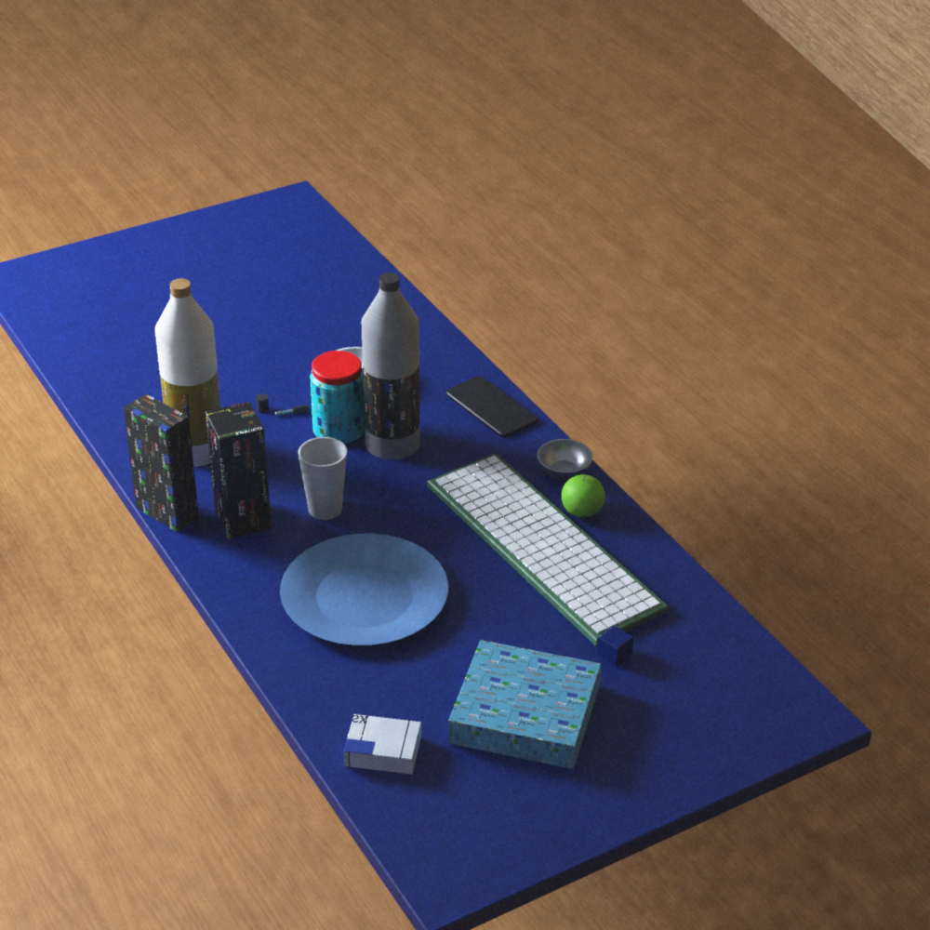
* **more distant of the box at column 524, row 704 / the point at column 440, row 486:** The point at column 440, row 486
* **camera depth of the point at column 465, row 706:** 2.50 m
* **Euclidean the box at column 524, row 704–the bottle at column 391, row 373:** 0.63 m
* **the point at column 362, row 253 behind the bottle at column 391, row 373 (depth):** 0.59 m
* **the keyboard at column 547, row 548 distance from viewpoint:** 2.79 m
* **camera-to-jar at column 338, row 396 distance:** 2.95 m
* **the point at column 735, row 804 depth (from camera):** 2.45 m
* **the point at column 547, row 473 distance from lens:** 2.94 m
